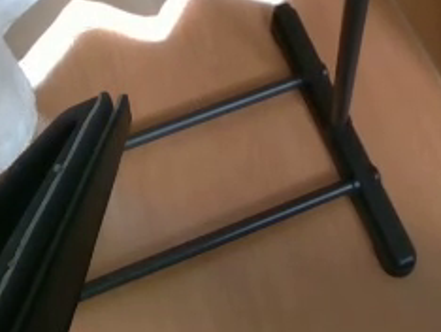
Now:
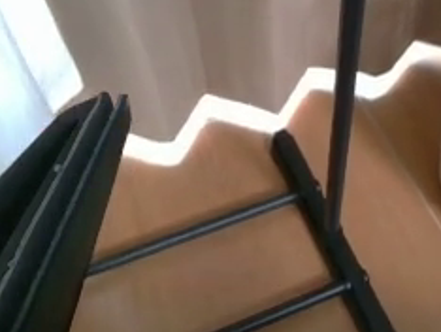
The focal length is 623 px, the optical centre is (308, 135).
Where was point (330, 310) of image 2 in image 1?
[336, 210]
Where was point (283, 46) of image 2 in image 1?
out of view
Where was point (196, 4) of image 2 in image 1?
out of view
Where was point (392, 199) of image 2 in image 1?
[409, 85]
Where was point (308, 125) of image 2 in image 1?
out of view
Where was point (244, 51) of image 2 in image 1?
out of view
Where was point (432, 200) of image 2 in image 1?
out of view
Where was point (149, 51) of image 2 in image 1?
out of view
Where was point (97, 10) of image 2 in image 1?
out of view
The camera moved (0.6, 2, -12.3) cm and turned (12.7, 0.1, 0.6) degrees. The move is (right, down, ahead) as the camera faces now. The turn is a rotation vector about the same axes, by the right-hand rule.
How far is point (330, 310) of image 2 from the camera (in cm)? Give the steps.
Match in image 1: (336, 210)
Lens distortion: small
With the camera's turn undone = (336, 210) rotated by (-12.7, -0.1, -0.6) degrees = (338, 356)
Shift in y = 356 − 310 = 46 px
Pixels from centre = 356 − 135 = 221 px
Depth = (focal length × move down − pixels from centre × move ahead) ÷ shift = (623 × 2 − 221 × (-12.3)) ÷ 46 = (1246 − (-2718.3)) ÷ 46 = 3964.3 ÷ 46 = 86.2 cm
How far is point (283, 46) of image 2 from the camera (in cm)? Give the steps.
Match in image 1: out of view, so can't triangulate
Estimated depth ≈ 95.6 cm
